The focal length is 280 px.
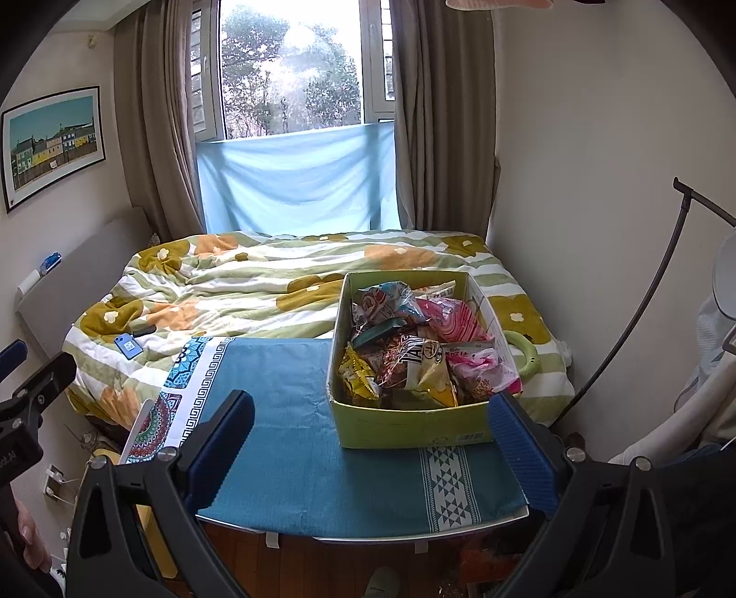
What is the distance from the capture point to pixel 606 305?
60.2cm

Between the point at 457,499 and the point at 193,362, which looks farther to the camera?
the point at 193,362

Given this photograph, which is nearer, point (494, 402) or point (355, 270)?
point (494, 402)

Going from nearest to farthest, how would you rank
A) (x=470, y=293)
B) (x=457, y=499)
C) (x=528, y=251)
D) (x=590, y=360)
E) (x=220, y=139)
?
(x=457, y=499) < (x=470, y=293) < (x=590, y=360) < (x=528, y=251) < (x=220, y=139)

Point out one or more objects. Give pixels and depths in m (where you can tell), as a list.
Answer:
- green cardboard box (414,425): 0.304 m
- teal cloth (285,414): 0.418 m
- curved black lamp stand (644,299)

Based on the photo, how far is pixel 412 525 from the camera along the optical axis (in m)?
0.275

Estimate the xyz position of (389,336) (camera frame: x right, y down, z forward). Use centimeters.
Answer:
(2.8, 2.9, 38.5)

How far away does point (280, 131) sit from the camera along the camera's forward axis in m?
1.231

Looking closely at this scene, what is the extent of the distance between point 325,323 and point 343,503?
560 mm

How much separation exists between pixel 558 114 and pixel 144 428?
142.3 centimetres

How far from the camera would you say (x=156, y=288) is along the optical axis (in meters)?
0.957

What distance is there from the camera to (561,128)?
640mm

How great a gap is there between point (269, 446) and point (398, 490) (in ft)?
0.643

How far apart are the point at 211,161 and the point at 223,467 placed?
1.709 metres

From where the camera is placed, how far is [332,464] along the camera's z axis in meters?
0.350

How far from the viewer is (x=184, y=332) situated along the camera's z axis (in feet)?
2.741

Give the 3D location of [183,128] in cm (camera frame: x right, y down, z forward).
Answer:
(-95.1, -96.1, 97.5)

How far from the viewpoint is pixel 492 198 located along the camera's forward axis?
4.194ft
